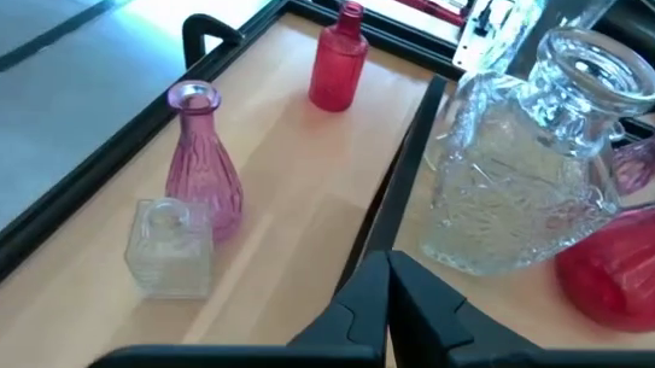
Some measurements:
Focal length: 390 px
> If I put my fingers on the left side of the red vase at (635, 272), from the camera's view, are they between the red vase at (635, 272) and the pink bottle vase at (203, 180)?
Yes.
> Which direction, left or right as seen by the camera, moves the red vase at (635, 272) horizontally farther from the pink bottle vase at (203, 180)?
Right.
> If the robot must leave behind whichever item appears nearer the bottom of the photo, which of the pink bottle vase at (203, 180) or the red vase at (635, 272) does it take?
The pink bottle vase.
